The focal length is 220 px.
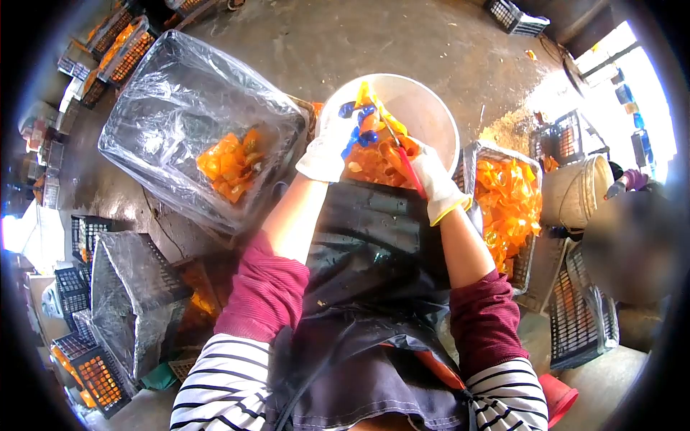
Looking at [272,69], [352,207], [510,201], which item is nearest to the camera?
[352,207]

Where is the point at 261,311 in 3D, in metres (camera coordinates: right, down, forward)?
(-0.091, 0.109, 0.208)

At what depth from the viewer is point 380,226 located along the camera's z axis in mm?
352

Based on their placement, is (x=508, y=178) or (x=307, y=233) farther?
(x=508, y=178)

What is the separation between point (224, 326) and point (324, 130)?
0.291m

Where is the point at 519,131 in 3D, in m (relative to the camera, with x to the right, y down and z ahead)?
(0.818, -0.370, 0.757)

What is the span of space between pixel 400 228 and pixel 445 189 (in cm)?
9.7

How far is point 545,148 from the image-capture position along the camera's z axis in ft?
2.447

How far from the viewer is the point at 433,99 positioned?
18.12 inches

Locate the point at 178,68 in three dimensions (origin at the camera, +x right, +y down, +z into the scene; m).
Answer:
(-0.399, -0.336, 0.329)

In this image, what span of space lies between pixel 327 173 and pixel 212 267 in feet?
2.067

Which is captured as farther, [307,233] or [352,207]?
[352,207]

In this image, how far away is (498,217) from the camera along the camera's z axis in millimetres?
548

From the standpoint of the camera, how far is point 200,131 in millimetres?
488

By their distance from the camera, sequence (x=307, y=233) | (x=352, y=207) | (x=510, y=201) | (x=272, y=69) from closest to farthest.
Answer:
(x=307, y=233) → (x=352, y=207) → (x=510, y=201) → (x=272, y=69)

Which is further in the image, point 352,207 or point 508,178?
point 508,178

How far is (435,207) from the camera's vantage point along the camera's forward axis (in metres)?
0.327

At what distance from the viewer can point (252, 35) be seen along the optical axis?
84.0 cm

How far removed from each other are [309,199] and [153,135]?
1.529ft

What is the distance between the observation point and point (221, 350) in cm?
15.8

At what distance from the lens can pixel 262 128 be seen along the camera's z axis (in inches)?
24.12

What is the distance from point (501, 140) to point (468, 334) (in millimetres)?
852

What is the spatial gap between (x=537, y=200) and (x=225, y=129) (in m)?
0.983
